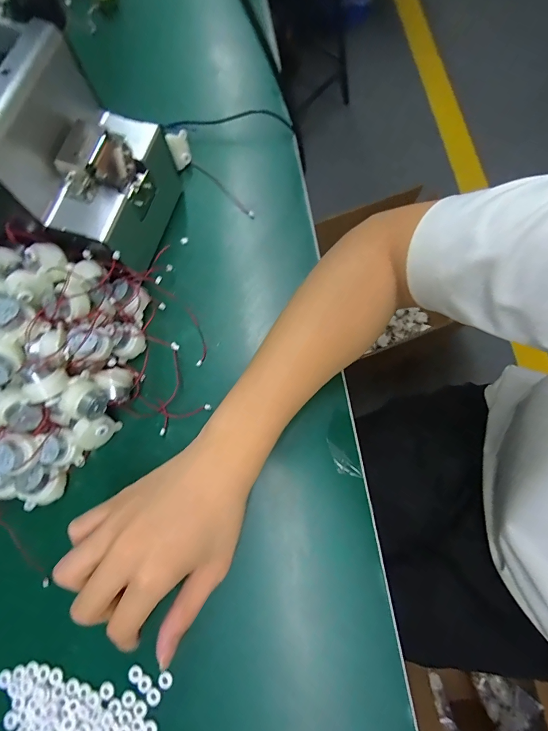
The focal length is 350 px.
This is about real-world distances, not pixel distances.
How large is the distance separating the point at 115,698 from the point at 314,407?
0.28 m

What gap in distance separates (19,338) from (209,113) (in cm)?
62.1

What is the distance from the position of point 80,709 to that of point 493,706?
885 mm

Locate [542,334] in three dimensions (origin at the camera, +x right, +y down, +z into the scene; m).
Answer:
(0.182, -0.021, 0.240)

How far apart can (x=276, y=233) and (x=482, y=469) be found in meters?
0.36

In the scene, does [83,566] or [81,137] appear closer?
[83,566]

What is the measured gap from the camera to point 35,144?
278 mm

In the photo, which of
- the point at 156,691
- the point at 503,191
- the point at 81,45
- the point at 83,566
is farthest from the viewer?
the point at 81,45

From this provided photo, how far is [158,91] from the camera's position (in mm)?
634

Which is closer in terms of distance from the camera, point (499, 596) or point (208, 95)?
point (499, 596)

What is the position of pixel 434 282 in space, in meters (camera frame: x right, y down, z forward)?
(0.126, -0.065, 0.276)

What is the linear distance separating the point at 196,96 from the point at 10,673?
0.83 metres

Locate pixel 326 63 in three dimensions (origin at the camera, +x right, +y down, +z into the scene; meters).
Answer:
(0.189, -1.084, 1.268)

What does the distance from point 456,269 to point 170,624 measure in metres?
0.31

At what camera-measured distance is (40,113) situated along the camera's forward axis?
27.7 cm

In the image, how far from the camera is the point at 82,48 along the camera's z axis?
552 mm

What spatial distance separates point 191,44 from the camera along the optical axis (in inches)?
23.00

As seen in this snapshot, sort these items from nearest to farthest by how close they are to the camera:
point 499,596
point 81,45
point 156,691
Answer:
1. point 156,691
2. point 499,596
3. point 81,45

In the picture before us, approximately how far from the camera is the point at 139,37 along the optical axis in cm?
56.2

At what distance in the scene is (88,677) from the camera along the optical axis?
279 mm

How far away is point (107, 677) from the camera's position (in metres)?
0.28

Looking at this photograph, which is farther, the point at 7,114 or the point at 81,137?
the point at 81,137

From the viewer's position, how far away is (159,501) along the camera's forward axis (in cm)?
23.8
